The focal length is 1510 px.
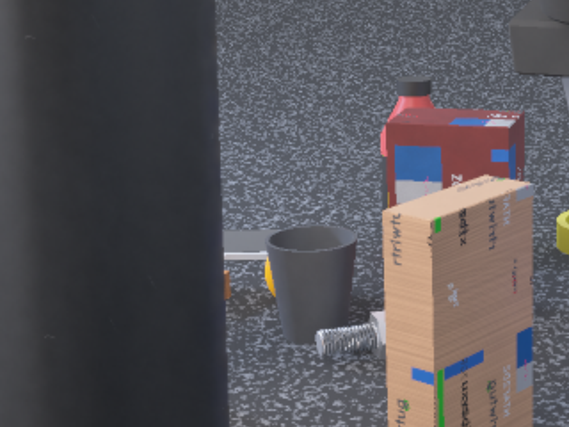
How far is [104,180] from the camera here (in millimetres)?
452

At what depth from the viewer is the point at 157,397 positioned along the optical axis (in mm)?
473

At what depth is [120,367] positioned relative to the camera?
0.47 metres

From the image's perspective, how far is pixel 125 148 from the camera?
452mm

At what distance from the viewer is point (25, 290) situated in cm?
46.4

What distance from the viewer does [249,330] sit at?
119.1 centimetres

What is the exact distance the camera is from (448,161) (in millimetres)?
1142

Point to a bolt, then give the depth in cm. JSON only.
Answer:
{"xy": [354, 337], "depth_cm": 110.9}

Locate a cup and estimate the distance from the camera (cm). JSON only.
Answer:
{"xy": [312, 278], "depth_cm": 113.1}

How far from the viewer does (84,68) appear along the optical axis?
0.44 meters
